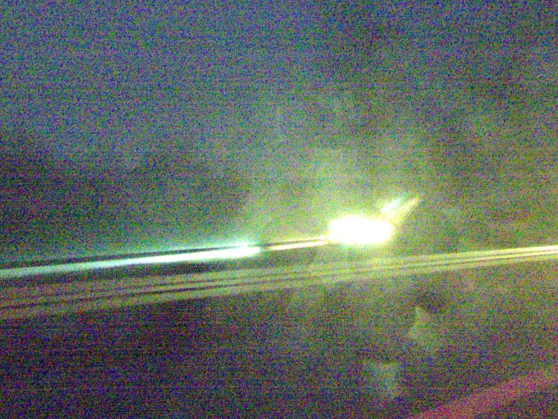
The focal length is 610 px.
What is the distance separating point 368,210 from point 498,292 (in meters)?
33.7

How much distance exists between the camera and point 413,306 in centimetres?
933

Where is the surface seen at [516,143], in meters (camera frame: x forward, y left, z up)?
(46.10, -17.69, 4.74)

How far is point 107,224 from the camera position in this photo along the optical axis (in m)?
62.3

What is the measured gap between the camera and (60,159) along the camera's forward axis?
59.8m

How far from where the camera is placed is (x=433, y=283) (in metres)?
11.4

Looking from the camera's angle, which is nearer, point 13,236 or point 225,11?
point 225,11

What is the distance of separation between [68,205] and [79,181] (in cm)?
683

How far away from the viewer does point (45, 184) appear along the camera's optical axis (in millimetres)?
55657

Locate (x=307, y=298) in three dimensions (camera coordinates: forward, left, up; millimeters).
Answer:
(10144, -461, -1417)

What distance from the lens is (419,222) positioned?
40.1 meters

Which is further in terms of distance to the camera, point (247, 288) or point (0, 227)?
point (0, 227)

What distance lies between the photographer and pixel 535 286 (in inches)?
458

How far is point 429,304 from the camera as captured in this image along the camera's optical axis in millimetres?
9500

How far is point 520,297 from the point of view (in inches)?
399

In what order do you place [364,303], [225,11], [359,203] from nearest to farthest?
[225,11] → [364,303] → [359,203]

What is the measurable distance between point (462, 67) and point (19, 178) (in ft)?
197

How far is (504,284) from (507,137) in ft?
119

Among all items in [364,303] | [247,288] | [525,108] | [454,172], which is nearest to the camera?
[247,288]

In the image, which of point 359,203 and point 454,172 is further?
point 454,172

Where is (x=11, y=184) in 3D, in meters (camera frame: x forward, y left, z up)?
(56.30, 25.26, 2.27)

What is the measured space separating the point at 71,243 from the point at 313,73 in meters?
60.3

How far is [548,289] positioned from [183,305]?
6602 millimetres
